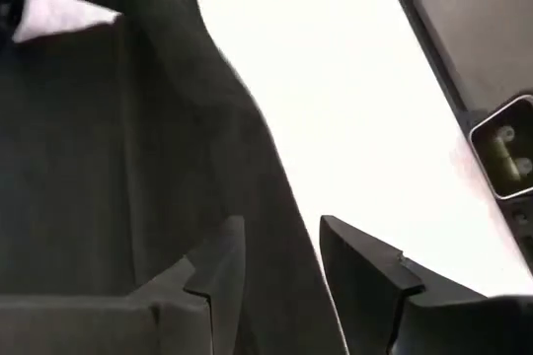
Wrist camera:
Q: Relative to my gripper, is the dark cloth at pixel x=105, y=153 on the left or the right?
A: left
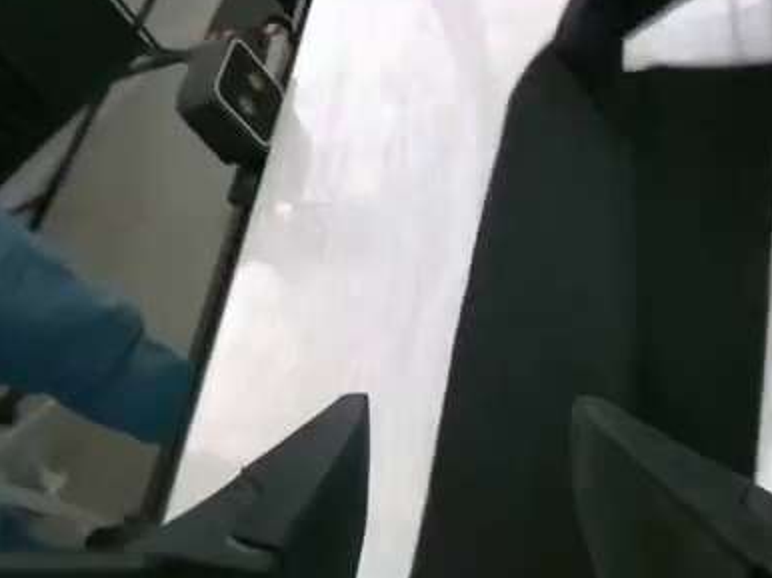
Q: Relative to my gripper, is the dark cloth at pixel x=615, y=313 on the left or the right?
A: right
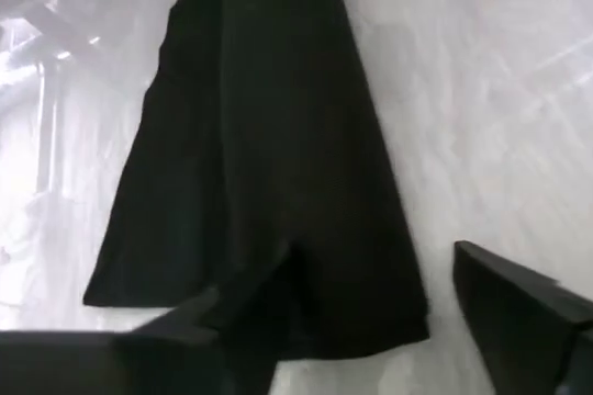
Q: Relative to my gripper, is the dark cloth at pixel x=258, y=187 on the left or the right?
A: left
